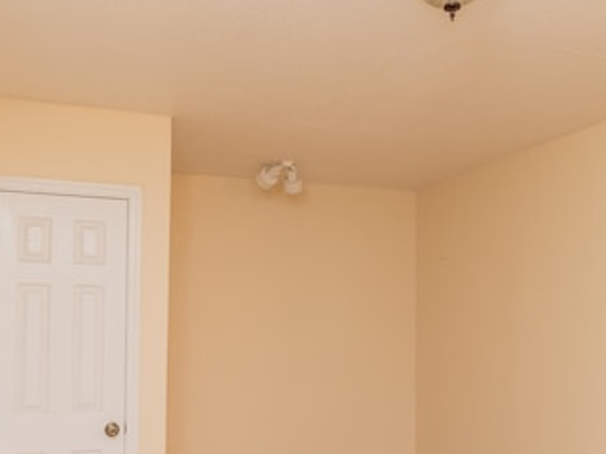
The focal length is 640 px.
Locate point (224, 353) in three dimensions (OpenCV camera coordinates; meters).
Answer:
(-0.57, 0.91, 4.51)

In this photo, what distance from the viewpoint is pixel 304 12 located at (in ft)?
7.53

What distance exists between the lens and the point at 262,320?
465 centimetres

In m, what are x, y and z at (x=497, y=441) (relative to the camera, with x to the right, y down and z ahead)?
(1.24, 1.37, 4.01)

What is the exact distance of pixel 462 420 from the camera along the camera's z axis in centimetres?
437

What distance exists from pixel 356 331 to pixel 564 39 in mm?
2886

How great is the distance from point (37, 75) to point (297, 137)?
4.84ft

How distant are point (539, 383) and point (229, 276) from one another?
218cm

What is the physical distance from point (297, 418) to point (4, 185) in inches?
105

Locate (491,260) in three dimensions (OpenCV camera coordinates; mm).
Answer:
(1232, 230, 4241)

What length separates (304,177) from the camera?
4737mm

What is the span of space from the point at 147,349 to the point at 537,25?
2.23 m

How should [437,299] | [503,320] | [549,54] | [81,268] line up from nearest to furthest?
1. [549,54]
2. [81,268]
3. [503,320]
4. [437,299]

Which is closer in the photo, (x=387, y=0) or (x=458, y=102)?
(x=387, y=0)

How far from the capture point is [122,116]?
3277 millimetres

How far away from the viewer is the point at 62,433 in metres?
3.00

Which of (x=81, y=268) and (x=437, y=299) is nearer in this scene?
(x=81, y=268)

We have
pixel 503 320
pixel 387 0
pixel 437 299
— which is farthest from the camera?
pixel 437 299

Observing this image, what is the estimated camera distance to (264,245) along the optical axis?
15.5ft

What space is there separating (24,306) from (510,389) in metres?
2.85

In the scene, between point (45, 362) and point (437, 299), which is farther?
point (437, 299)

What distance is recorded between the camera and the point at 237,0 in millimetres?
2216

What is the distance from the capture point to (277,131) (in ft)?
12.0
